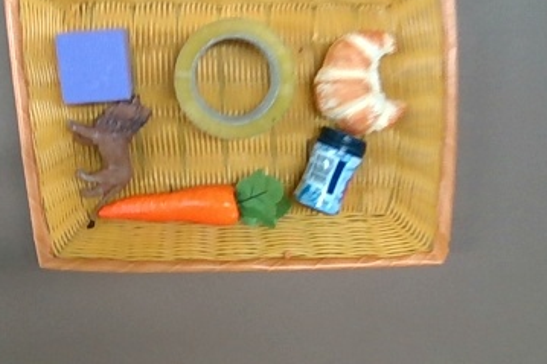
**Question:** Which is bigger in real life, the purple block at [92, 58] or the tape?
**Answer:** The tape.

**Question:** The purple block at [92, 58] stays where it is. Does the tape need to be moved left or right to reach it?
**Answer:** Left.

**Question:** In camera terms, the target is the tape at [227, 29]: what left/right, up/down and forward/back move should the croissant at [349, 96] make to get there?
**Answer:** 0.113 meters left, then 0.064 meters up, then 0.008 meters forward.

